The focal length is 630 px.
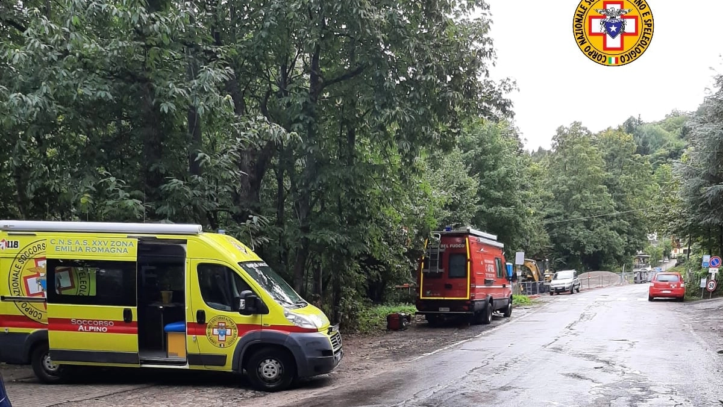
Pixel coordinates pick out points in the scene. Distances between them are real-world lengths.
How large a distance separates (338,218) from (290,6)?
5.23 m

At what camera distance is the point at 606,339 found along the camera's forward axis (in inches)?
598

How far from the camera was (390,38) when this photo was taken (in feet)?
45.0

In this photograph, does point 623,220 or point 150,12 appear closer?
point 150,12

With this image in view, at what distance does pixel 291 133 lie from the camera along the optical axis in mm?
12016

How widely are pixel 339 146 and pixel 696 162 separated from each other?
22.9 meters

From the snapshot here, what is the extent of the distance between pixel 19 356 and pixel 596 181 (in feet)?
207

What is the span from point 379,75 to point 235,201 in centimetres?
448

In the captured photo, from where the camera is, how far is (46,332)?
31.5ft

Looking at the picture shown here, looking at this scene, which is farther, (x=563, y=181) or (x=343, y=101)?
(x=563, y=181)

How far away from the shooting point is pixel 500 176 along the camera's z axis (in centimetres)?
4038

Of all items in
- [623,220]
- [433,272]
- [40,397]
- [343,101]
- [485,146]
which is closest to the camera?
[40,397]

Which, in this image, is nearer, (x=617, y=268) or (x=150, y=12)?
(x=150, y=12)

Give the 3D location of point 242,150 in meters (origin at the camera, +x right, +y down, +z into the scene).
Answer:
(-2.54, -1.14, 13.36)

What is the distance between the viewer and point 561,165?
67.4m

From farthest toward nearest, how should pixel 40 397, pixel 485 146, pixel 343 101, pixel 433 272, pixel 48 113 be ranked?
pixel 485 146
pixel 433 272
pixel 343 101
pixel 48 113
pixel 40 397

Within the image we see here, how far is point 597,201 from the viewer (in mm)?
64188

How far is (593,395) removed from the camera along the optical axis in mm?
8445

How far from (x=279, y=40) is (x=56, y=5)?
4495mm

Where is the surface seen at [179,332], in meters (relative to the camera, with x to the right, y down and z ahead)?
(-2.79, 1.97, 9.59)

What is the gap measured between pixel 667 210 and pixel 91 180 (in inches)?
1439

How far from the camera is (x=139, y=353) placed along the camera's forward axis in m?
9.58

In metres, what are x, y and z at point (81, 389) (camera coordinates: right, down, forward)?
(-4.20, 2.80, 9.38)
